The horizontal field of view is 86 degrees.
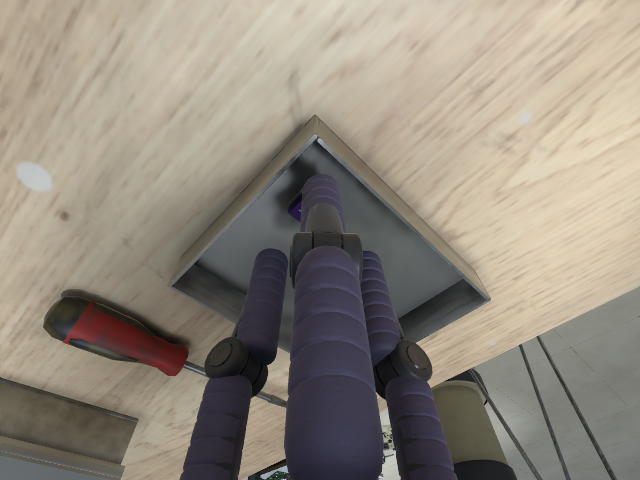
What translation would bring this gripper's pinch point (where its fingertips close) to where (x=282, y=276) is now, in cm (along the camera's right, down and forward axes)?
(-1.4, 0.7, 0.2)

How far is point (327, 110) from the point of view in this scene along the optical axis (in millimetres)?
135

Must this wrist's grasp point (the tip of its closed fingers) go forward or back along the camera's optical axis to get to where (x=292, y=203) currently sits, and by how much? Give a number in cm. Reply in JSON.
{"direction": "forward", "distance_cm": 2.0}

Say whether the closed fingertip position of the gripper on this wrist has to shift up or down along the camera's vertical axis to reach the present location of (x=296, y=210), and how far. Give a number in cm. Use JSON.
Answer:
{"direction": "up", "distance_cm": 2.0}

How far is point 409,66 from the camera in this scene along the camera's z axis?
0.127 metres

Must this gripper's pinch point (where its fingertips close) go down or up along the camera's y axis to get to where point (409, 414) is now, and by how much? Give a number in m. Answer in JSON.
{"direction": "down", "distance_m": 0.041}

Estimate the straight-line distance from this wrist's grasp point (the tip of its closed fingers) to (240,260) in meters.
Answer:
0.062

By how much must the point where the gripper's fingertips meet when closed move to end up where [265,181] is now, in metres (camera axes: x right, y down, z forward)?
(-0.021, -0.029, 0.001)

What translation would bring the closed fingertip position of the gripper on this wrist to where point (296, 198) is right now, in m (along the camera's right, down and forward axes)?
(-0.010, -0.025, 0.020)

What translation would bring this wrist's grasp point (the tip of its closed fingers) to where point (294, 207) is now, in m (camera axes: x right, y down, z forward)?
(-0.011, -0.021, 0.017)

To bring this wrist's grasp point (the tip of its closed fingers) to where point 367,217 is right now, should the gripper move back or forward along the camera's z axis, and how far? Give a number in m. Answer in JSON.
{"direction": "forward", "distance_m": 0.032}

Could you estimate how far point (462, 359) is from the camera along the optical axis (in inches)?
9.26

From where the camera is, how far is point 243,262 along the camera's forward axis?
0.178 metres

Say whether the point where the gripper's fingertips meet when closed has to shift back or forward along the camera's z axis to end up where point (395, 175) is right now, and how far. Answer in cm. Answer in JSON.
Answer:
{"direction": "forward", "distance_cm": 2.2}

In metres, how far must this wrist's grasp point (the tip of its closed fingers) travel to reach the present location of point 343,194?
0.038

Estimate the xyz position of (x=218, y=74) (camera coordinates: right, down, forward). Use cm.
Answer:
(-3.7, -6.1, 12.7)

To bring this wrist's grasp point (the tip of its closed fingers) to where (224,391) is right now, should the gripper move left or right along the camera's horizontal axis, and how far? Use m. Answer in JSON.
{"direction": "left", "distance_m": 0.027}
